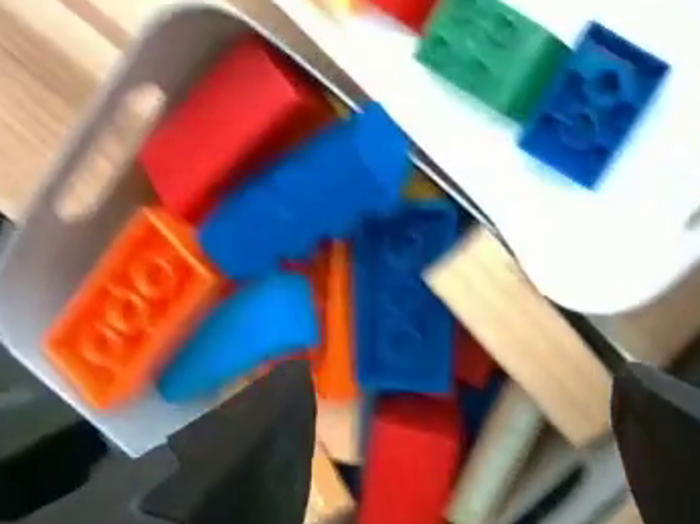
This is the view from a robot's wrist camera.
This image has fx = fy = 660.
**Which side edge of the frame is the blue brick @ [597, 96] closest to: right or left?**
Right

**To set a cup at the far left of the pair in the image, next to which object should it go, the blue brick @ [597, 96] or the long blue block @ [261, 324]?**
The long blue block

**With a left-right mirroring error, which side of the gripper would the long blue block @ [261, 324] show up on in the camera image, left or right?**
Right

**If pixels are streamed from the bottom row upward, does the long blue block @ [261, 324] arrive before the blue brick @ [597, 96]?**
Yes

